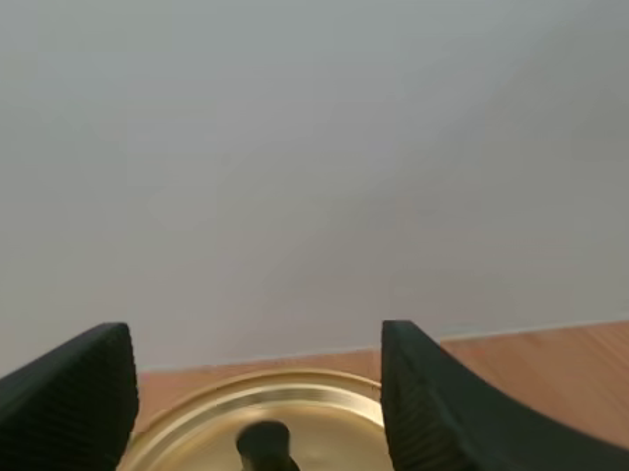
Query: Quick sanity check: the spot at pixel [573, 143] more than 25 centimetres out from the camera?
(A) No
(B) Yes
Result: (B) Yes
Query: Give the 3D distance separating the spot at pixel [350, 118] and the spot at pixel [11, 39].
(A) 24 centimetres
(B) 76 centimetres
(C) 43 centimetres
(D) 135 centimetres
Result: (A) 24 centimetres
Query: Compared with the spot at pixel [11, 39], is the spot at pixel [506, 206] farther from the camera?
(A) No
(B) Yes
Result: (B) Yes
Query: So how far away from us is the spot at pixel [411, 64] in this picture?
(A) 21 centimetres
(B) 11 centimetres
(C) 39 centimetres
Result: (C) 39 centimetres
